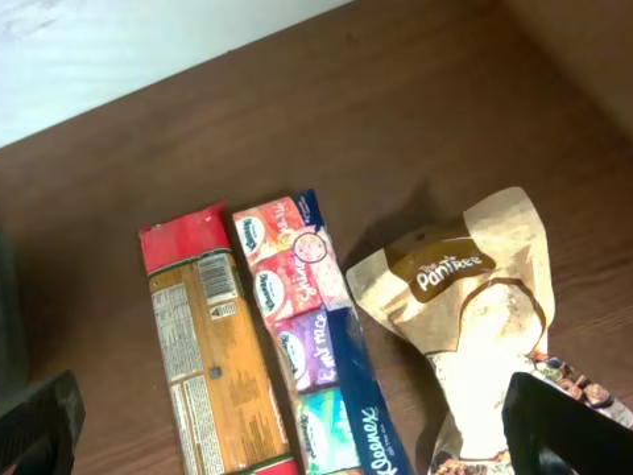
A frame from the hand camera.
> Lateral offset direction of the multicolour pack at <346, 429> relative to the TCP: left or right?
right
> how far in front of the tool tip is the multicolour pack at <346, 429>, along the approach
In centimeters, please. Number only.
13
> As viewed from the wrist camera, by how much is the multicolour pack at <346, 429> above or below the gripper's line (centimeters)? Number only. Count down as positive.
+16
